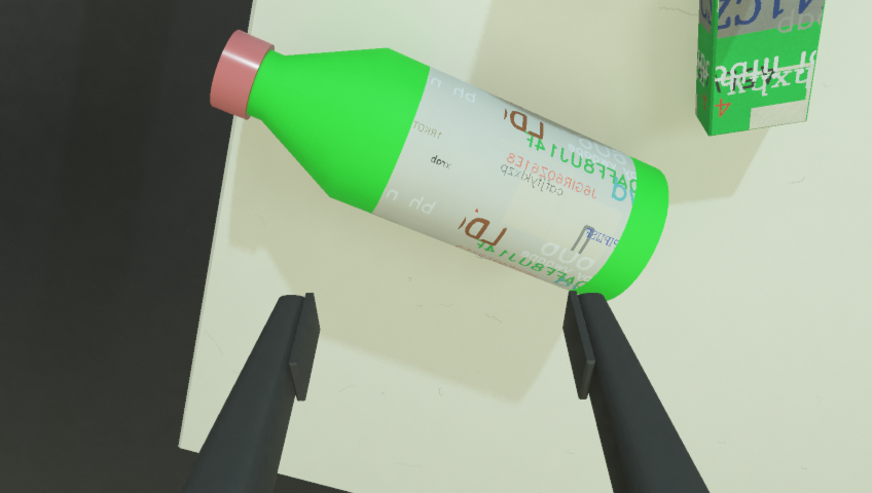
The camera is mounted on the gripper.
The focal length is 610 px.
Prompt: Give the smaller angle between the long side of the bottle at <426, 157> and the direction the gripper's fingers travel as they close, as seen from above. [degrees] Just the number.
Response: 24

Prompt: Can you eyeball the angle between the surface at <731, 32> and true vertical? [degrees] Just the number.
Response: 90

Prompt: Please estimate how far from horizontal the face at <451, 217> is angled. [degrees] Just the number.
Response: 8

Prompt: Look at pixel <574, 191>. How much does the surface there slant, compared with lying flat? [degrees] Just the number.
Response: 42

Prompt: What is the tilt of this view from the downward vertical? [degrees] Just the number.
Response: 38

